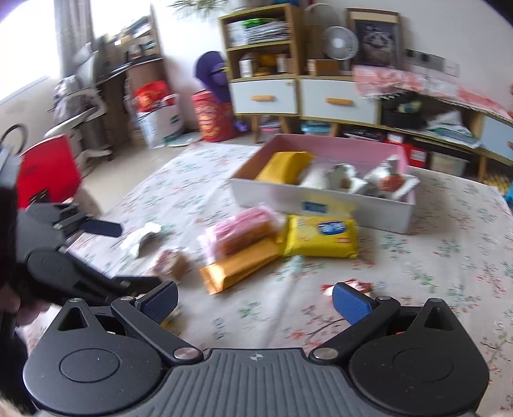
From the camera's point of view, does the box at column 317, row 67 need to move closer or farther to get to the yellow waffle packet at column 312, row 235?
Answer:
Closer
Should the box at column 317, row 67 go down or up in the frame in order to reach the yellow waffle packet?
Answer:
Down
